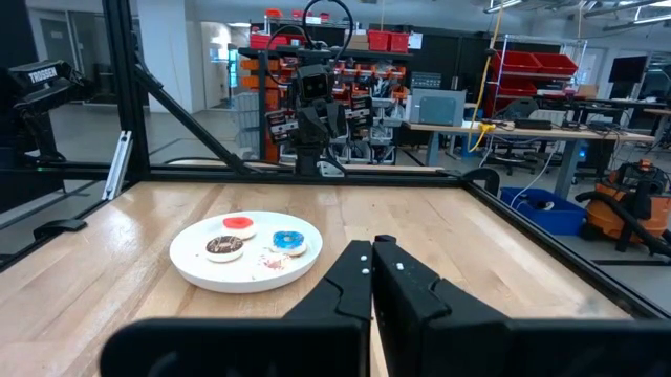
Order pixel <614, 66> and pixel <27, 31> by distance to the camera: which is closest? pixel <27, 31>
Of the two, pixel <438, 71> and pixel <184, 118>, which is closest to the camera? pixel <184, 118>
Is pixel <524, 62> nearer to the point the photo was taken from than pixel <213, 19>? yes
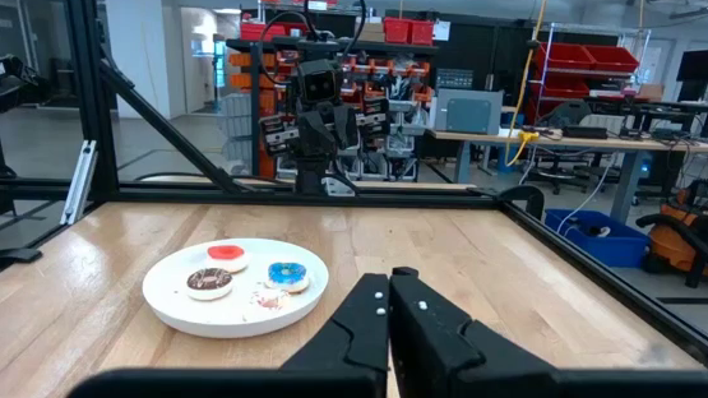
Order pixel <592, 160> and pixel <172, 139> by distance to the camera: which is closest? pixel <172, 139>
Of the two, pixel <40, 341> and pixel <51, 195>, which is closest to the camera? pixel <40, 341>
Is pixel <489, 73> nearer to the point the photo was taken from than pixel <392, 253>? no
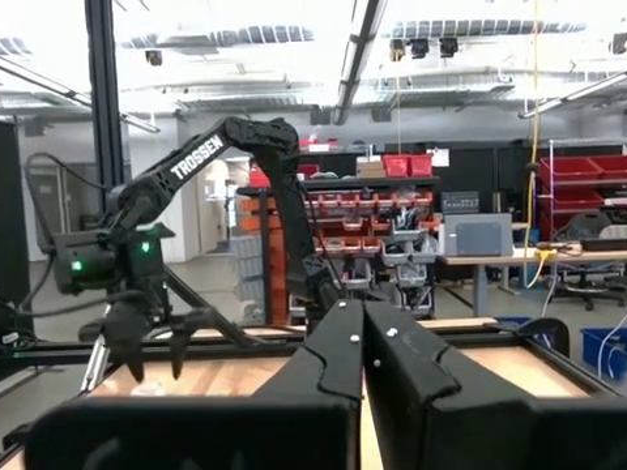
Order pixel <472, 257> and pixel <473, 101> by distance to the camera: which is closest? pixel <472, 257>
Of the two, pixel <587, 172> and pixel <375, 234>, which is closest to the camera? pixel <375, 234>
Is pixel <516, 125> nearer to the point the photo was taken from than pixel <409, 214>? no
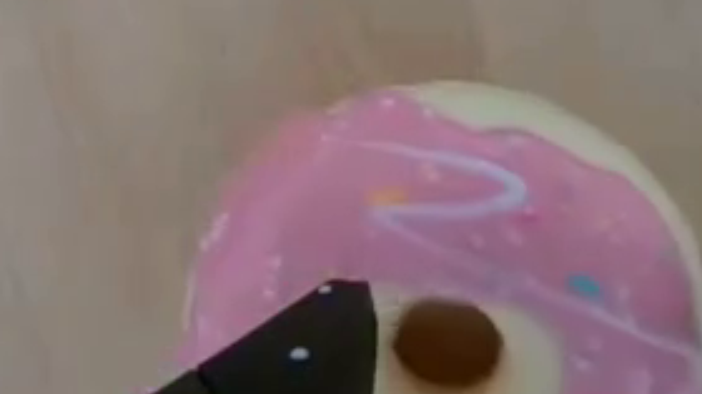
Order pixel <367, 111> and pixel <284, 36> by distance to the camera: which is closest? pixel <367, 111>
Of the two, pixel <279, 66> and pixel <650, 219>, which is closest to the camera? pixel <650, 219>
Is pixel <53, 279> nearer to the point the photo was taken from than pixel <570, 197>? no
